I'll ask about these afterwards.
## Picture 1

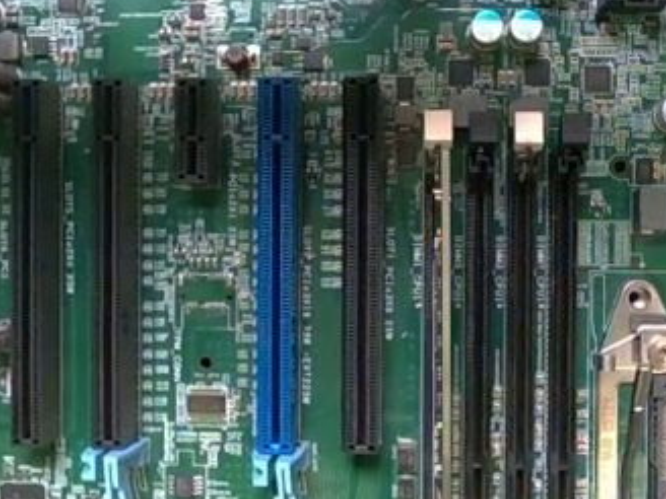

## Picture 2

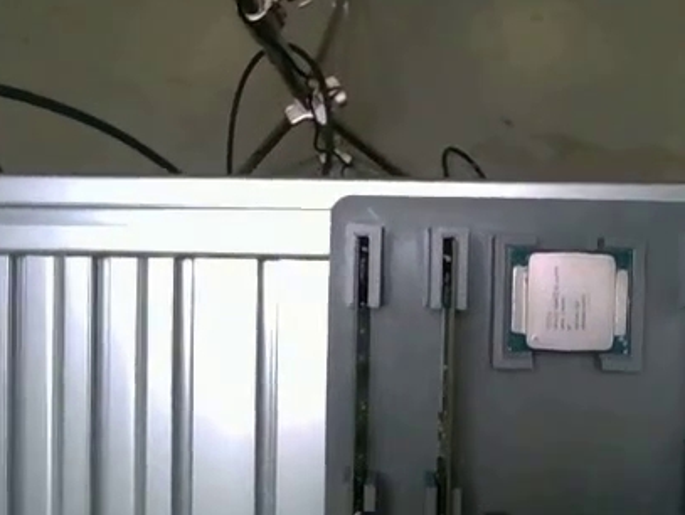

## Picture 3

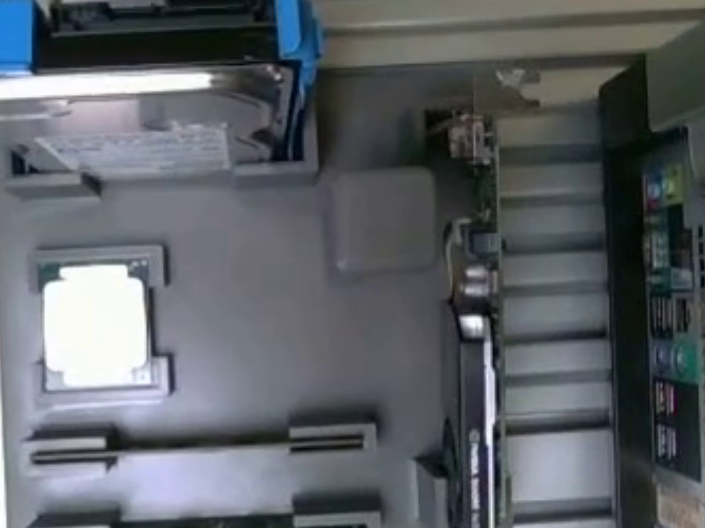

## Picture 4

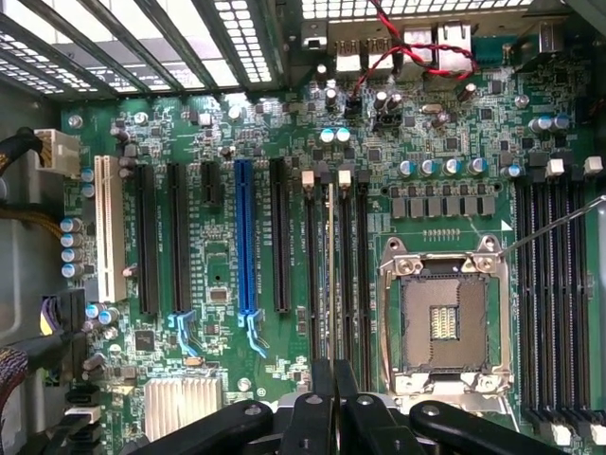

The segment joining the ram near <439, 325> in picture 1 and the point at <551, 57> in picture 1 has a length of 3 inches.
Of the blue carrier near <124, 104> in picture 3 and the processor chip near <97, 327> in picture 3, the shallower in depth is the blue carrier.
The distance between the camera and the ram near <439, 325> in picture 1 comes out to 8 inches.
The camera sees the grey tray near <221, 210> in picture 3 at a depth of 14 inches.
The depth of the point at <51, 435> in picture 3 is 13 inches.
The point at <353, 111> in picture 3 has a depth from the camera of 15 inches.
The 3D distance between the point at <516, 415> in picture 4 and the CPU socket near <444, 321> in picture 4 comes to 3 inches.
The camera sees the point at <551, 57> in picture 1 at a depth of 8 inches.
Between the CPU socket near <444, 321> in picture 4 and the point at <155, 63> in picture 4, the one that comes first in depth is the point at <155, 63> in picture 4.
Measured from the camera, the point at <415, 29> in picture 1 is 8 inches away.
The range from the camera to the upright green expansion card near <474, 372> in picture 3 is 12 inches.
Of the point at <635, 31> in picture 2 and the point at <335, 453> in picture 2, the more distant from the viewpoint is the point at <635, 31> in picture 2.
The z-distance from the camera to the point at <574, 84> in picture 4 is 9 inches.
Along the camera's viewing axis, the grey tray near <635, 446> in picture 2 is 11 inches out.
